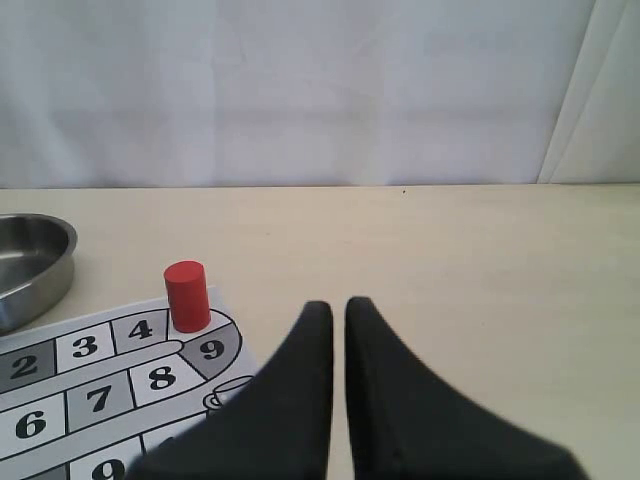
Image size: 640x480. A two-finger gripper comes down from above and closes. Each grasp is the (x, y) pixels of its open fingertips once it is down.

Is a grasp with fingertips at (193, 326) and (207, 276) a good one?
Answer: Yes

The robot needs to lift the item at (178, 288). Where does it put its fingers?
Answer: [[155, 305], [219, 293]]

